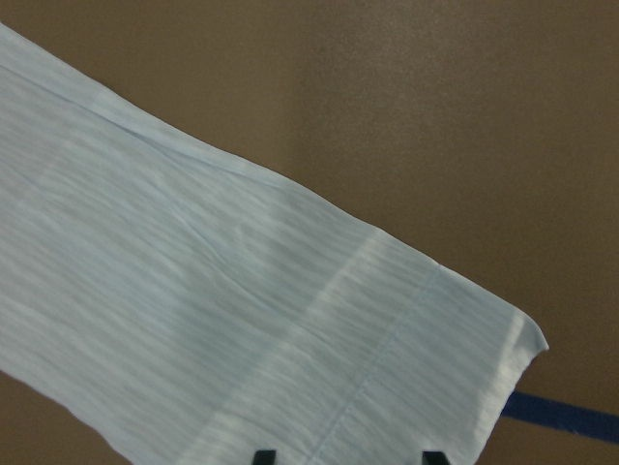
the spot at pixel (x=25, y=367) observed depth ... 7 inches.
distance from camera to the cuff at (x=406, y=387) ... 6 inches.
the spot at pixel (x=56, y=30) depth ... 7 inches.
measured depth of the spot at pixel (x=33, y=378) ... 7 inches.
